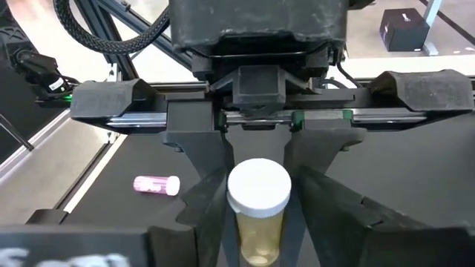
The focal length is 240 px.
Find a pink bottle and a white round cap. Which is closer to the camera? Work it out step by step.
Pink bottle: pixel (157, 185), depth ≈ 34.7 cm
White round cap: pixel (260, 182), depth ≈ 9.9 cm
Depths: 9.9 < 34.7
Answer: white round cap
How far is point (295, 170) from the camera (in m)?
0.12
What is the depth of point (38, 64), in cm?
52.4
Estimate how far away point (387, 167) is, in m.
0.33
